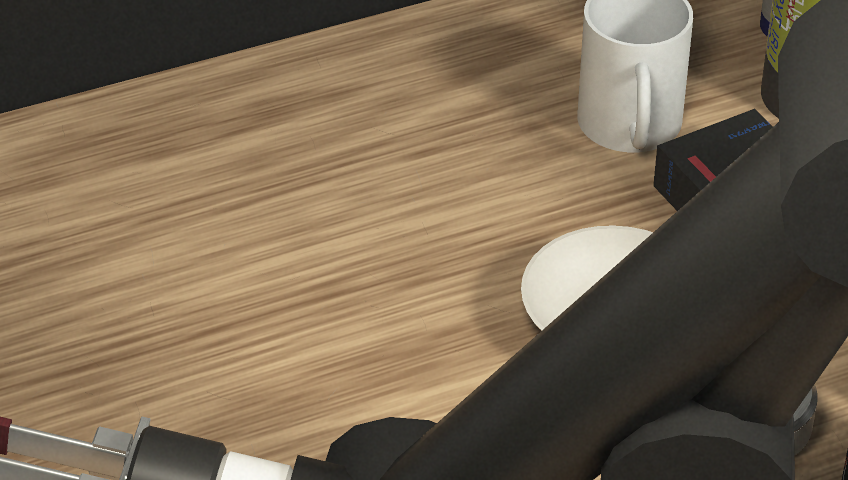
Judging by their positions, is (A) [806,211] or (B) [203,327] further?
(B) [203,327]

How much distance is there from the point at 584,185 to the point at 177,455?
0.480m

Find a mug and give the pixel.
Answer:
[634,77]

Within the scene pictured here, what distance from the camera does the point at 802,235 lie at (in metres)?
1.097

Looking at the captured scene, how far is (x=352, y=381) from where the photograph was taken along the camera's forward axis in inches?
61.06

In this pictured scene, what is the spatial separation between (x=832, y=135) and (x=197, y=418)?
597 millimetres

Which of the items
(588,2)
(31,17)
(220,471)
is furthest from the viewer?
(31,17)

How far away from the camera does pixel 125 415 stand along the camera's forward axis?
5.012 feet

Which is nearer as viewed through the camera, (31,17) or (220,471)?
(220,471)

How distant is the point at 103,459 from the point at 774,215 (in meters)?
0.450

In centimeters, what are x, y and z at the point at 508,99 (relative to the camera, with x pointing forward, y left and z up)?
(176.7, -6.4, 10.7)

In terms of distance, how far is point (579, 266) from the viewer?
63.58 inches

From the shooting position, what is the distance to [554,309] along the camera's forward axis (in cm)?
159.1

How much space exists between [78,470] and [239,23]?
0.521m

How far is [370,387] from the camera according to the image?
60.90 inches

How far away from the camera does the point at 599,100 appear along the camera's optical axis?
170.2 centimetres

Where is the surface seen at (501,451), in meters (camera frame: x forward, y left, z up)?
(1.245, -0.042, -0.114)

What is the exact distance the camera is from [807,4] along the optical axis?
166.9 centimetres
